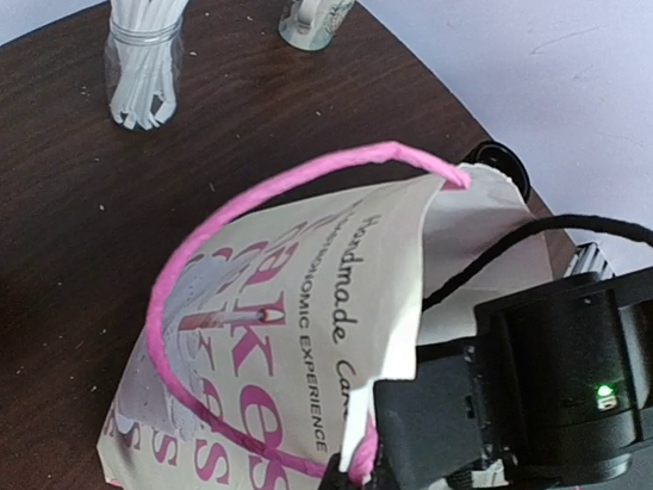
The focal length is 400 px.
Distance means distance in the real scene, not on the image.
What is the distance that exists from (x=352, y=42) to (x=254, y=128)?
240 millimetres

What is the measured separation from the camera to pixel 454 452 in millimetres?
112

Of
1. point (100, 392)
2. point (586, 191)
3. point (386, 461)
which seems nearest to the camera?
point (386, 461)

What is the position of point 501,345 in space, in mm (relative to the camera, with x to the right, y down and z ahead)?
(71, 40, 148)

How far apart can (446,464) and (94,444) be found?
0.924 ft

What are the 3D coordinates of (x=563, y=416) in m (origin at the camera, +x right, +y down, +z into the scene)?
(0.085, 0.062, 0.117)

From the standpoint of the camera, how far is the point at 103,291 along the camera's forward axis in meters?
0.30

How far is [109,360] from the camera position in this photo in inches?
11.27

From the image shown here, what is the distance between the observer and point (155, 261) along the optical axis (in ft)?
1.09

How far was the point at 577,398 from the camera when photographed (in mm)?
116

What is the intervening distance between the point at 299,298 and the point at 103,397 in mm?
263

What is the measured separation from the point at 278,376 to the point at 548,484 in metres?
0.12

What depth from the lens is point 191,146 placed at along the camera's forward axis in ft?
1.27

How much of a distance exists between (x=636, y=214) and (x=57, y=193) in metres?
0.77

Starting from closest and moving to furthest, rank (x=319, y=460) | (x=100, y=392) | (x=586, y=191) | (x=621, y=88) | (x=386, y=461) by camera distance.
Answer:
(x=386, y=461)
(x=319, y=460)
(x=100, y=392)
(x=621, y=88)
(x=586, y=191)

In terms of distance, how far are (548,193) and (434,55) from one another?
0.31 m

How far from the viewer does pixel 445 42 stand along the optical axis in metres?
0.60

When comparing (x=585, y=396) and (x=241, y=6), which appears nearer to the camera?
(x=585, y=396)

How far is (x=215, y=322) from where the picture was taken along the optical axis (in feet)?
0.45

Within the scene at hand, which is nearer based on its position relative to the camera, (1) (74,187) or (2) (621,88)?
(1) (74,187)

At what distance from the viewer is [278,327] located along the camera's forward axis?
111 millimetres

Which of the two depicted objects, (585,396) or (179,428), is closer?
(585,396)

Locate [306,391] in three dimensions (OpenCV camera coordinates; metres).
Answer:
(-0.006, 0.039, 0.103)
